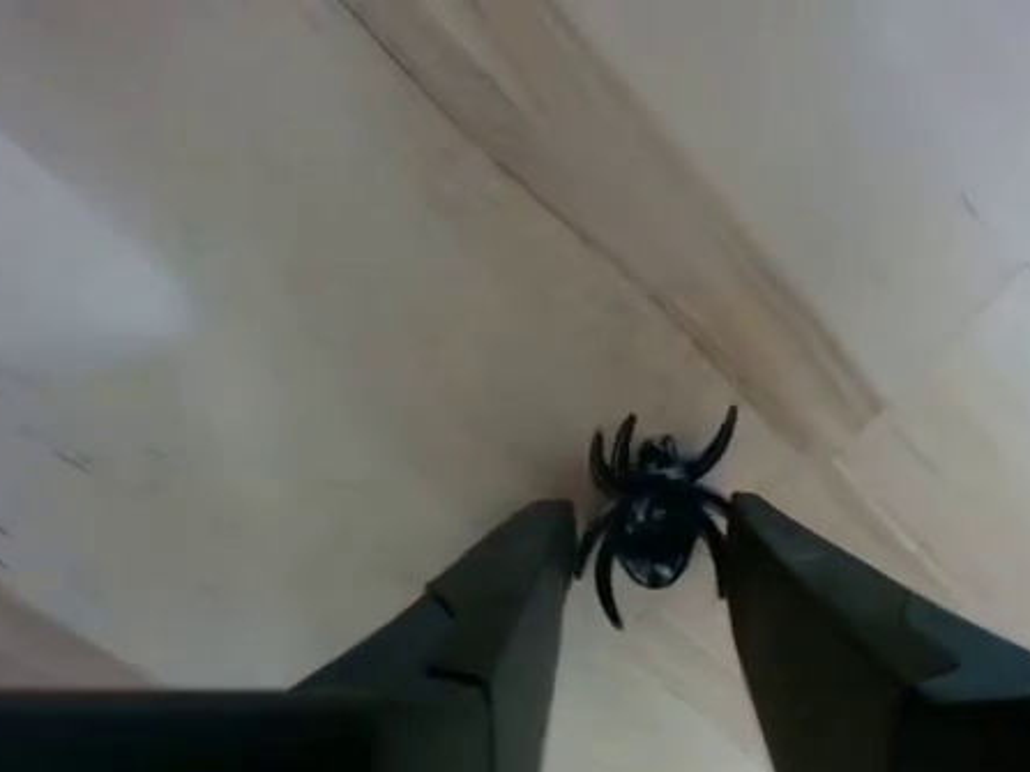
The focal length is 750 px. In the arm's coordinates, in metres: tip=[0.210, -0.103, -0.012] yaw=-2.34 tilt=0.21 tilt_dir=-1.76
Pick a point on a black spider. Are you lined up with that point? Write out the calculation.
Black spider: pixel (653, 519)
Spot straight below the gripper: (661, 537)
Offset right in the image ≈ -0.002 m
Offset up in the image ≈ 0.004 m
Image right, in the arm's axes = (cos(yaw), sin(yaw)) = (cos(-2.34), sin(-2.34)) = (-0.696, -0.718)
Image up, in the arm's axes = (-sin(yaw), cos(yaw)) = (0.718, -0.696)
Move = offset right * image right + offset up * image up = -0.002 * (-0.696, -0.718) + 0.004 * (0.718, -0.696) = (0.004, -0.001) m
New position = tip + move = (0.210, -0.103) + (0.004, -0.001) = (0.214, -0.104) m
Length of the move = sqrt(0.004^2 + (-0.001)^2) = 0.004 m
Lined up (within 0.02 m)? 0.004 < 0.02, so yes
